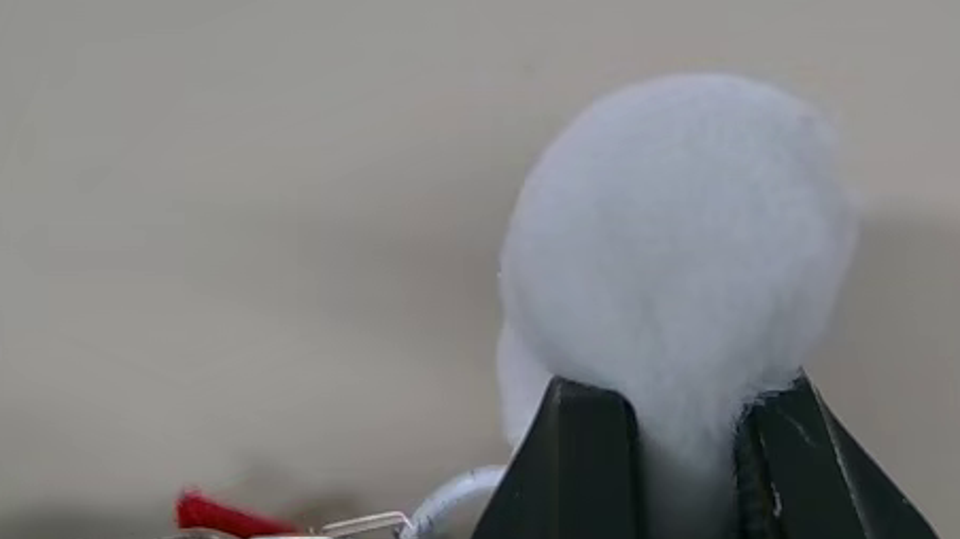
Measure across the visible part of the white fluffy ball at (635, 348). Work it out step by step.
Physical size: about 3.0 cm
Edges: (502, 306), (772, 391)
Size in the image = sqrt((772 - 502)^2 + (391 - 306)^2) = 283 px
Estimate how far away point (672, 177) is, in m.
0.084
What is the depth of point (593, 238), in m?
0.084
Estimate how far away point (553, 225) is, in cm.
8.6
